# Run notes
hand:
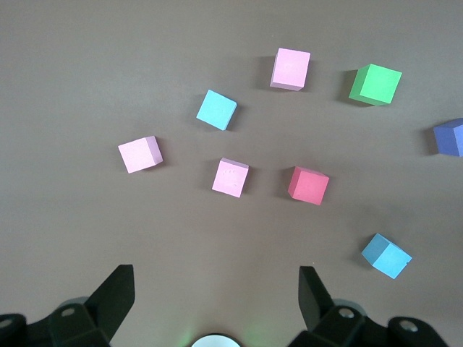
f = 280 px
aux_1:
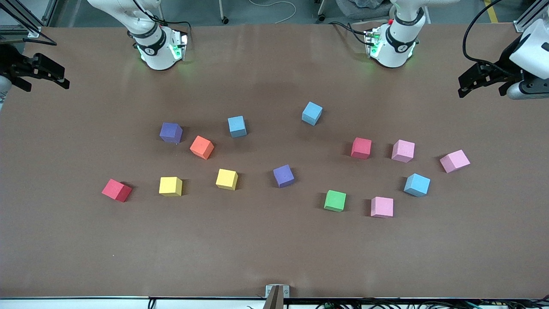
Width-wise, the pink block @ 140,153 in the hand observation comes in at 7.8cm.
